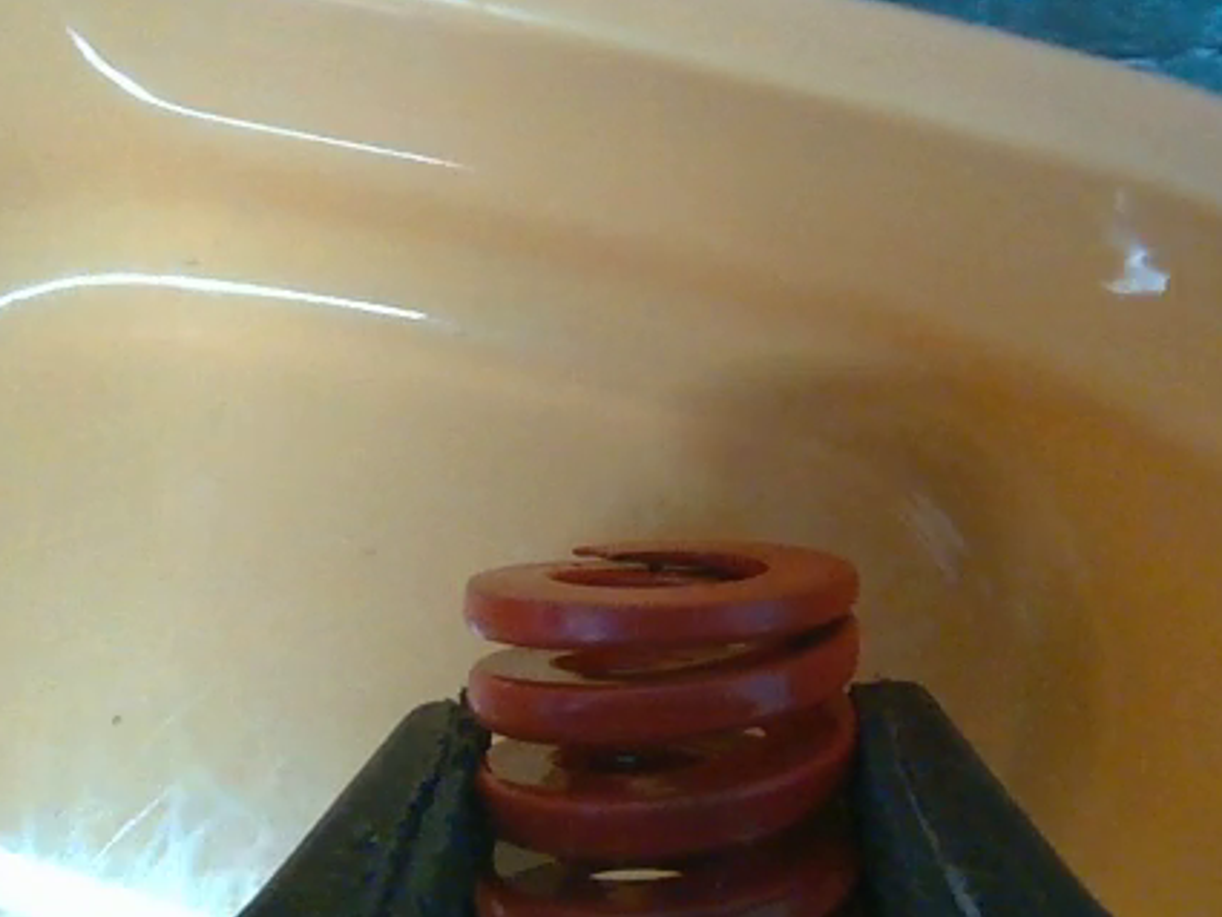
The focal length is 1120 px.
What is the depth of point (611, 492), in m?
0.116
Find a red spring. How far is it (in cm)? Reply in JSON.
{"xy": [662, 901], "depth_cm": 7.4}
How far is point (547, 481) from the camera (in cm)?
11.5
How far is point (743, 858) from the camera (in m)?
0.076
